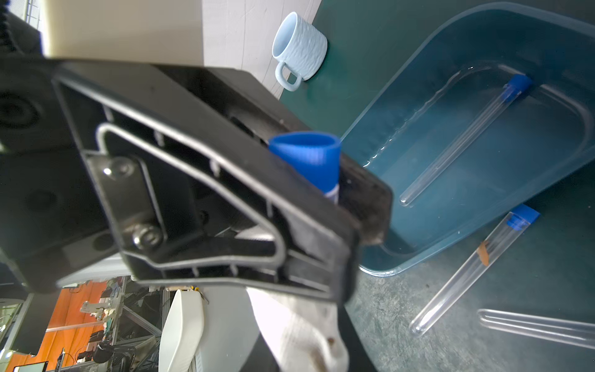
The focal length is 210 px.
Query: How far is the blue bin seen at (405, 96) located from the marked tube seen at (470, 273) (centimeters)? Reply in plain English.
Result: A string stretched from the blue bin seen at (405, 96) to the marked tube seen at (470, 273) would measure 19.1 centimeters.
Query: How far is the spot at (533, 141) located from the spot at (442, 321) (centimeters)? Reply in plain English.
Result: A string stretched from the spot at (533, 141) to the spot at (442, 321) would measure 18.0 centimeters.
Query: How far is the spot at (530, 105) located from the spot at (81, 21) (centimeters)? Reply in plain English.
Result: A string stretched from the spot at (530, 105) to the spot at (81, 21) would measure 31.1 centimeters.
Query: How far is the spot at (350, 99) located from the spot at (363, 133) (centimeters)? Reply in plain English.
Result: A string stretched from the spot at (350, 99) to the spot at (363, 133) would measure 12.9 centimeters.
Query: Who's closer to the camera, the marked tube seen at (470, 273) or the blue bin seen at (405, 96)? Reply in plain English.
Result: Looking at the marked tube seen at (470, 273) and the blue bin seen at (405, 96), the camera sits closer to the marked tube.
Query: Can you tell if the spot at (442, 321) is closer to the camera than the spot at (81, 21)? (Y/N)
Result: N.
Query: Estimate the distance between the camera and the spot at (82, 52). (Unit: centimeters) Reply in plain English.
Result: The distance from the camera to the spot at (82, 52) comes out to 6.6 centimeters.
